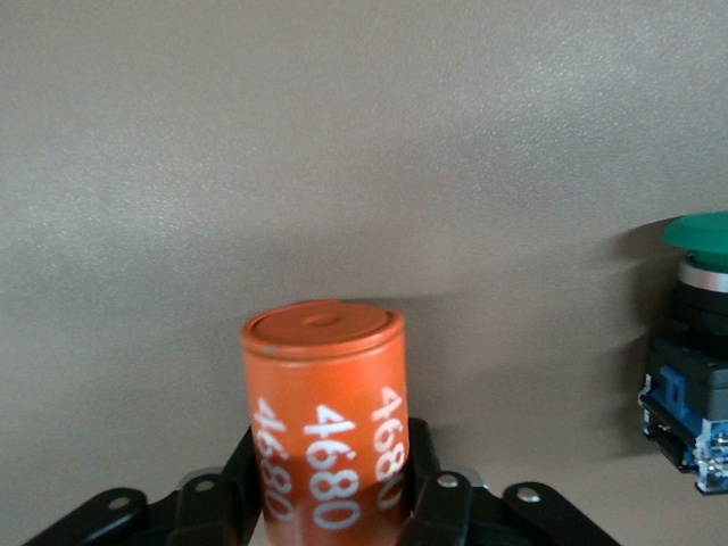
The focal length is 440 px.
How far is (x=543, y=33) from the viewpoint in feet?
0.420

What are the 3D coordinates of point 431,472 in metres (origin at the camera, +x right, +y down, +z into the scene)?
(0.018, 0.054, 0.123)

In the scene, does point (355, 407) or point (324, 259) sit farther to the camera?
point (324, 259)

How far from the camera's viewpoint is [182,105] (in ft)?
0.441

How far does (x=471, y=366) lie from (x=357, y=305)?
0.044 m

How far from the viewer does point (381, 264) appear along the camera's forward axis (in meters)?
0.143

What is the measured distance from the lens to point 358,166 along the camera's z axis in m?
0.137

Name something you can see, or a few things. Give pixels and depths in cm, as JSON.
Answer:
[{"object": "orange can", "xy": [325, 405], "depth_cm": 11.1}]

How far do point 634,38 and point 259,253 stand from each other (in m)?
0.130

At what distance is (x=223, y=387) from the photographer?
0.153 m

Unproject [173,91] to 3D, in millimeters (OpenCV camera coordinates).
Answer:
(-59, -57, 134)

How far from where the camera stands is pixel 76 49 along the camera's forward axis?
132 mm

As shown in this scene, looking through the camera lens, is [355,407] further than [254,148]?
No

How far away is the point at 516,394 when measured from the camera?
0.150 metres

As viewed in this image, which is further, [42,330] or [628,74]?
[42,330]

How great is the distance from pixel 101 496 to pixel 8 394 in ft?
0.262

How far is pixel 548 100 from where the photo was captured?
132mm

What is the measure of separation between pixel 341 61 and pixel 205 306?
89 millimetres
